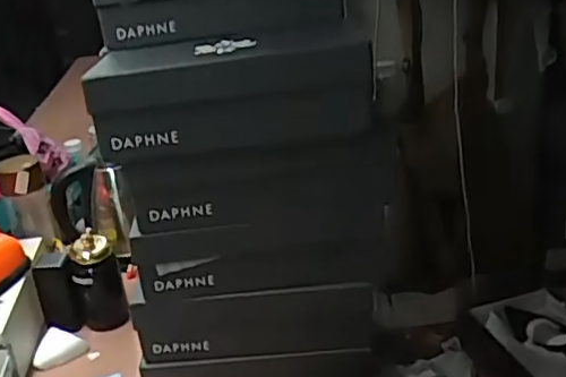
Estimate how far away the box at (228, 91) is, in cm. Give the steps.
Opposite edges: (89, 115), (372, 74)
Real size ≈ 32.7 cm
Size in the image = √((372 − 89)² + (115 − 74)²) = 286 px
Focal length ≈ 670 px
Distance = focal length × real size / size in the image = 670 × 32.7 / 286 = 76.6 cm
